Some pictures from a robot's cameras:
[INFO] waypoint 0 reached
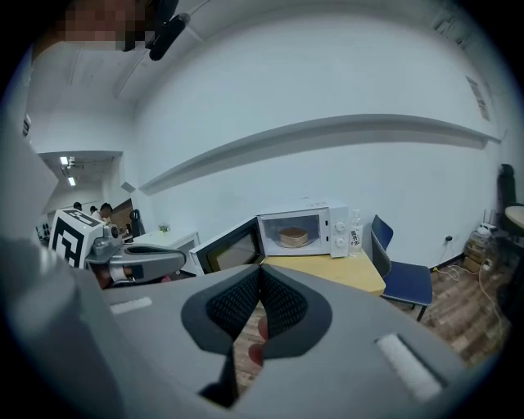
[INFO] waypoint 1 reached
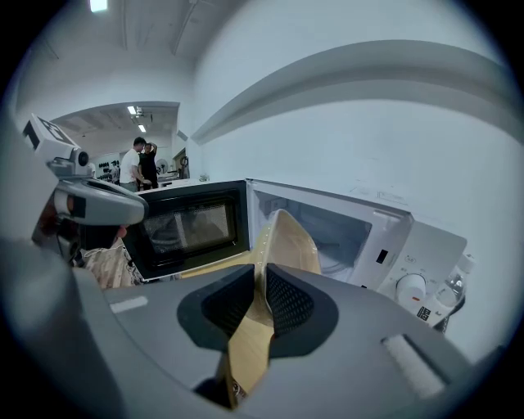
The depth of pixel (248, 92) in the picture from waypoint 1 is 24.8 inches.
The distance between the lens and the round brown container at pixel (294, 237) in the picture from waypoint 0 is 25.0 inches.
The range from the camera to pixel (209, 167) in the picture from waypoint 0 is 45.8 inches.
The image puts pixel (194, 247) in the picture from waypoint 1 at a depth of 12.8 inches.
